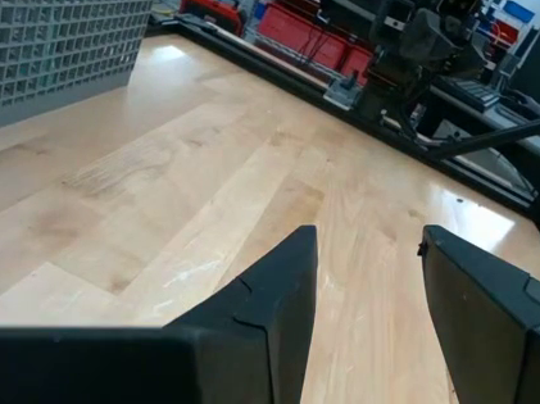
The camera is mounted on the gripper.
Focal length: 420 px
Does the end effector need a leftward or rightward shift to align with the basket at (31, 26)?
left
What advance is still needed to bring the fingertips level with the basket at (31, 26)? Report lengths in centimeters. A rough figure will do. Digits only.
22
